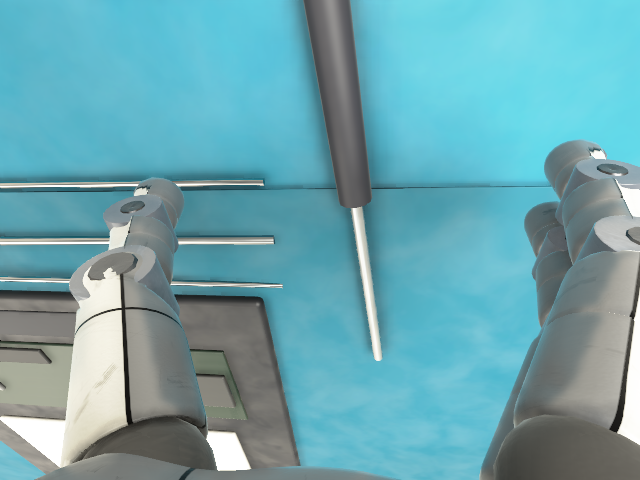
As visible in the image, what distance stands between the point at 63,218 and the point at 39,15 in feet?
0.379

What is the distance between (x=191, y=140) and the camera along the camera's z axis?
178 millimetres

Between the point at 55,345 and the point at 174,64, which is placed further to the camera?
the point at 55,345

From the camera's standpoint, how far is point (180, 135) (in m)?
0.177

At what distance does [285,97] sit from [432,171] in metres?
0.084

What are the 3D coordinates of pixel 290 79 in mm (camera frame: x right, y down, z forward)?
(-14, -75, 156)

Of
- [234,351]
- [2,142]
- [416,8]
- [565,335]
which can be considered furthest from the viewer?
[234,351]

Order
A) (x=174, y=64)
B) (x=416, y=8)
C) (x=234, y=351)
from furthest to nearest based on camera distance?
(x=234, y=351) > (x=174, y=64) > (x=416, y=8)

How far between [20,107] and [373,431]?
38.1cm

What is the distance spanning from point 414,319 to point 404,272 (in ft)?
0.151

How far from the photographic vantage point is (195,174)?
19.0 centimetres

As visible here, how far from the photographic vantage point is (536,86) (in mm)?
148

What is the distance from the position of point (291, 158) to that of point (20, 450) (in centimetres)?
57.8

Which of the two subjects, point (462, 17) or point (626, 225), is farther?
point (462, 17)

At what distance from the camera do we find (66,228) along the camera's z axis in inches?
8.63

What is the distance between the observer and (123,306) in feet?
0.233

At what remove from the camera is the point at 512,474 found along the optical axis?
3.9 centimetres

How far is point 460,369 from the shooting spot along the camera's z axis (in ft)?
0.881

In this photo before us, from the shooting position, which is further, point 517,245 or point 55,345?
point 55,345

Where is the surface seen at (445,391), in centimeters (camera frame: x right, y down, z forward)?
(10.9, 13.1, 28.9)

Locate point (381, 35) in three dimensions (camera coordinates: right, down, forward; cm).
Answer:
(2.6, -8.7, 14.2)

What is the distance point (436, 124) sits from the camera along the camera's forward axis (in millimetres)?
161

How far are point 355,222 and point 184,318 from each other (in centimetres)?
15.5
